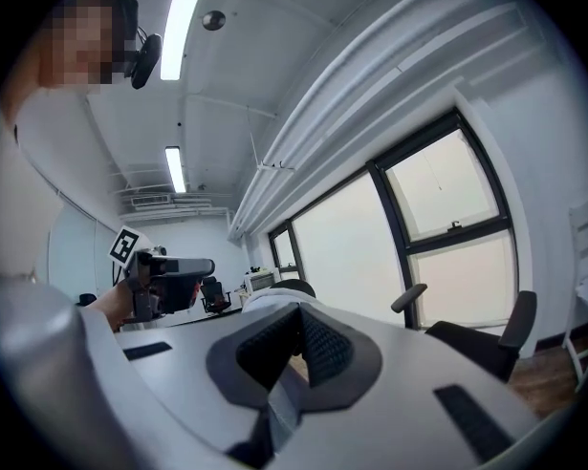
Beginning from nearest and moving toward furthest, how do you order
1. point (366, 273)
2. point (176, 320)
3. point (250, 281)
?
point (366, 273), point (250, 281), point (176, 320)

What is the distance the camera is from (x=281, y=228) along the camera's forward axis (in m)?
2.780

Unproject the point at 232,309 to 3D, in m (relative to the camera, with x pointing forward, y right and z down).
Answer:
(3.143, -1.486, 1.794)

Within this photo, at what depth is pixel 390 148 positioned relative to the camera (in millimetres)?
1006

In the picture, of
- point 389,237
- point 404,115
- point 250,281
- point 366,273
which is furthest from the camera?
point 250,281

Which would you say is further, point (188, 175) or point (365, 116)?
point (188, 175)

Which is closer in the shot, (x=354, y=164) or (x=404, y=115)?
(x=404, y=115)

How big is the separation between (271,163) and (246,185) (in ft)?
6.535

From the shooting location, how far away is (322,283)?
6.743ft

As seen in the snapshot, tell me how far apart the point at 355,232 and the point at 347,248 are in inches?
8.95

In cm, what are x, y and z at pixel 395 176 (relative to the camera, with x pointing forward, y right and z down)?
(107.2, 90.5, -52.7)

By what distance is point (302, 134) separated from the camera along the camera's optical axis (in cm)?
107.0

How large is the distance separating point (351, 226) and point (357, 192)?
38.6cm

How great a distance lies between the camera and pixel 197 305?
2.781 m

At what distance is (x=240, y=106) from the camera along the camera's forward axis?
1.452 meters

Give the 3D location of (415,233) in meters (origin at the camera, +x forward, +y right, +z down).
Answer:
(1.000, 1.026, -0.009)

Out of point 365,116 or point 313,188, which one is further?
point 313,188

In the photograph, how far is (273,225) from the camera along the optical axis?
275.0cm

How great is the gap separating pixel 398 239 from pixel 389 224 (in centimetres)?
14.4

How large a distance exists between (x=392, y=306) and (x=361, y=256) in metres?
0.920

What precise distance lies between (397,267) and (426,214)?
0.548m

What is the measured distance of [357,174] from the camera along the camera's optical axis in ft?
4.445

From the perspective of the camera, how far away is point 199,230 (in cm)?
329.5
